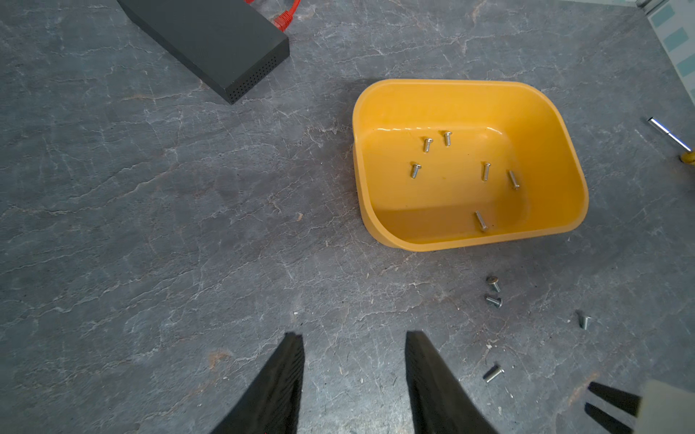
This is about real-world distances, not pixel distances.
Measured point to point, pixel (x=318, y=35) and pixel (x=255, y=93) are 11.9 cm apart.
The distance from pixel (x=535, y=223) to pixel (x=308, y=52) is 34.4 cm.
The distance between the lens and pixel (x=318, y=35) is 32.6 cm.
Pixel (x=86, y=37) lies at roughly 26.9 cm from the camera.
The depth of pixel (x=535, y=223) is 28.8 cm.
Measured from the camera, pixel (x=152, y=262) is 22.6 cm away.
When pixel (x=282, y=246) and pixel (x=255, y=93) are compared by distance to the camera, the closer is pixel (x=282, y=246).
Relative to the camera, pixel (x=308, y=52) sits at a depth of 31.6 cm.
